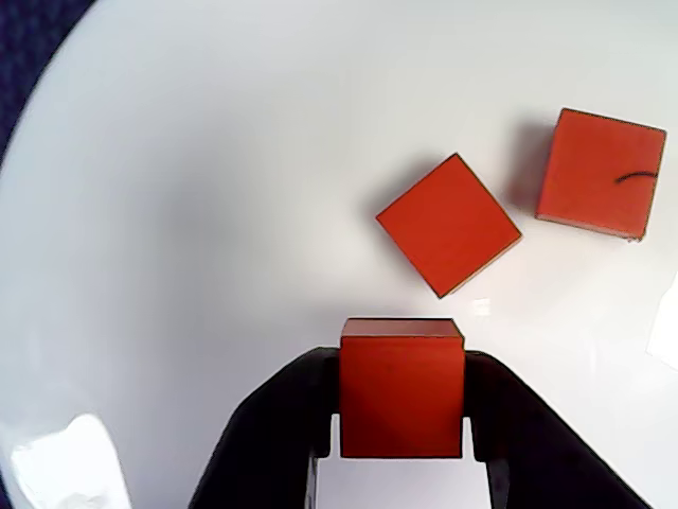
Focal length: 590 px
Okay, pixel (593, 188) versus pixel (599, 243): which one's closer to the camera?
Pixel (593, 188) is closer to the camera.
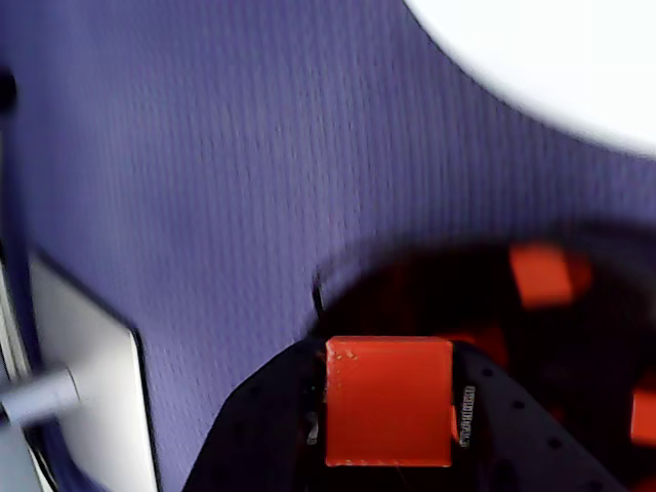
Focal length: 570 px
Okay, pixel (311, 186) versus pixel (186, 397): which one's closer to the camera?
Pixel (311, 186) is closer to the camera.
